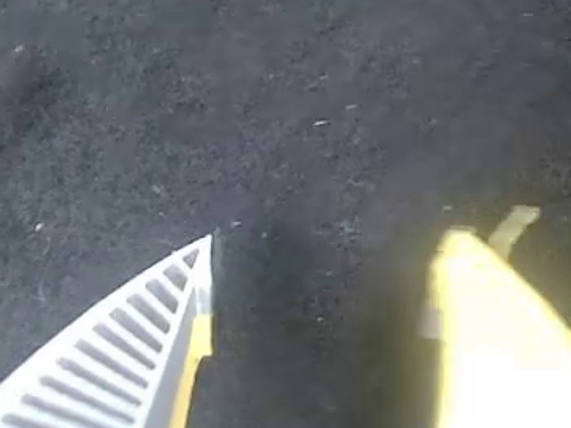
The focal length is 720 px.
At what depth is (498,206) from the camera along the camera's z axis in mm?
148

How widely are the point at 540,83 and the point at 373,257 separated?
49 millimetres

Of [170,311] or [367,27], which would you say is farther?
[367,27]

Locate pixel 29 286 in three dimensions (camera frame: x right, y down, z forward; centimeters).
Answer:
(-4.9, 1.4, 14.1)

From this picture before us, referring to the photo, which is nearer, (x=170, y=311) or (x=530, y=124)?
(x=170, y=311)

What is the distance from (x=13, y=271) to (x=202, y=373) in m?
0.041

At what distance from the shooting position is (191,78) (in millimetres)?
137

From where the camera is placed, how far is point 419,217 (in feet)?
0.480

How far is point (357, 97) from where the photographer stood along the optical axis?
5.54 inches

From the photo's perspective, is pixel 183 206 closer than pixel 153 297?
No

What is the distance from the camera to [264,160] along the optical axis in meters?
0.141

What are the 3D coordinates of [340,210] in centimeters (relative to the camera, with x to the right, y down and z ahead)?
(1.1, -0.1, 14.4)

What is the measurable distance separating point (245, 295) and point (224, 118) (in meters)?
0.035

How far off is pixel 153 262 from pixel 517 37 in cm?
8.5

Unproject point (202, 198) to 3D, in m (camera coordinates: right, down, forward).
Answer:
(-0.016, -0.003, 0.141)

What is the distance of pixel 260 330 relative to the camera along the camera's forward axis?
14.7 centimetres

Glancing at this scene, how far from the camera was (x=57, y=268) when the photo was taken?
141 millimetres

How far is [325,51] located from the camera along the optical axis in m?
0.138

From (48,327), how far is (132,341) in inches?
1.91

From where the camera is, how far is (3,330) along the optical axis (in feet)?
0.464
